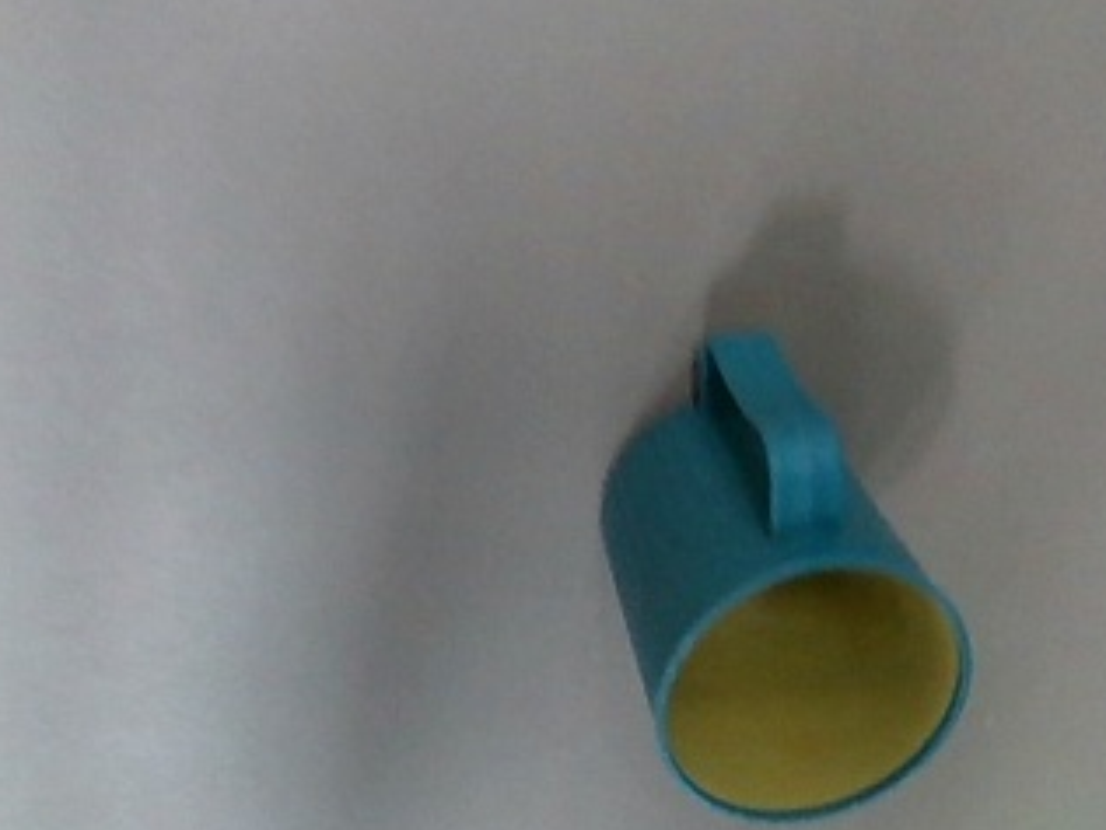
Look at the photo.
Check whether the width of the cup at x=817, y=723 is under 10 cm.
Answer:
Yes.
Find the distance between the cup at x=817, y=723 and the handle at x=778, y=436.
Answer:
Roughly 9.0 cm.
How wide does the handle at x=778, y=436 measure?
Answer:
Something like 2.3 cm.
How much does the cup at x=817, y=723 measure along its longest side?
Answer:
About 11.5 cm, I think.
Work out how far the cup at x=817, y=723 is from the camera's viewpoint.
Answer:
36.0 cm or so.
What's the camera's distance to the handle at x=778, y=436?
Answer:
The handle at x=778, y=436 sits about 31.8 cm away.
